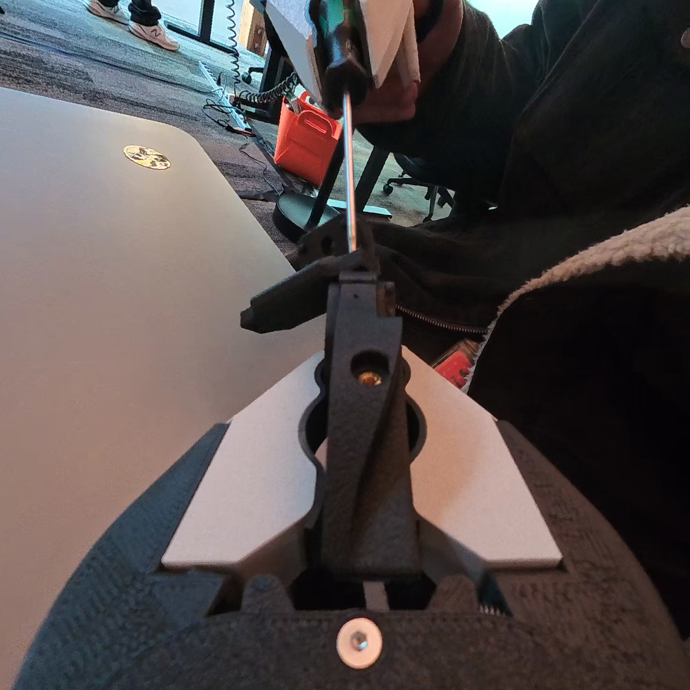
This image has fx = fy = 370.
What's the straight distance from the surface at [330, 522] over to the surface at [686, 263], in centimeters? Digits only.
24.8
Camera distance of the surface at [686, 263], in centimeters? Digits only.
20.1
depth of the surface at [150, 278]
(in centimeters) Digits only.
25.5
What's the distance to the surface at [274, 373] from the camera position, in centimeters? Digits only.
23.7
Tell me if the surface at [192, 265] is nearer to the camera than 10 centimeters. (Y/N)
N
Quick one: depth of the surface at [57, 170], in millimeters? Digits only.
295
